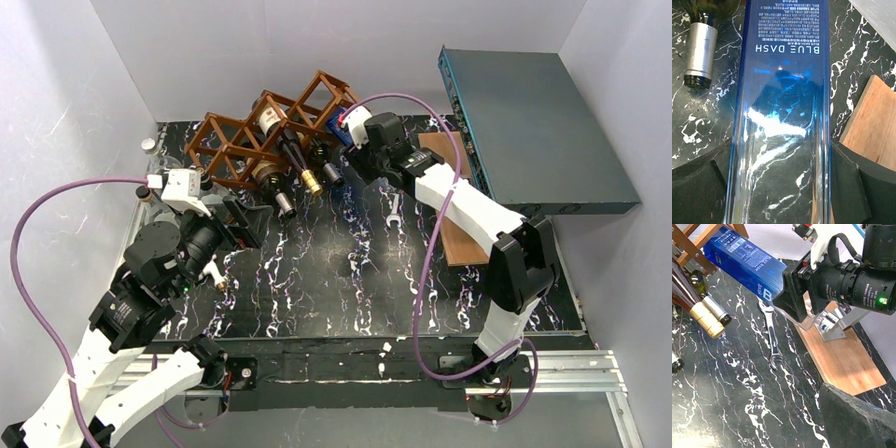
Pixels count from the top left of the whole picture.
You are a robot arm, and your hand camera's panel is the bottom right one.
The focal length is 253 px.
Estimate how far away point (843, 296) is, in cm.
35.2
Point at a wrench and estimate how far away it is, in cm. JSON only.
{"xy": [773, 335], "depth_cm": 68.0}
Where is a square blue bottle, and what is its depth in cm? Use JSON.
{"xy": [747, 262], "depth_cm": 47.6}
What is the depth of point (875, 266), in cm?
31.2
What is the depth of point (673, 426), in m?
0.461
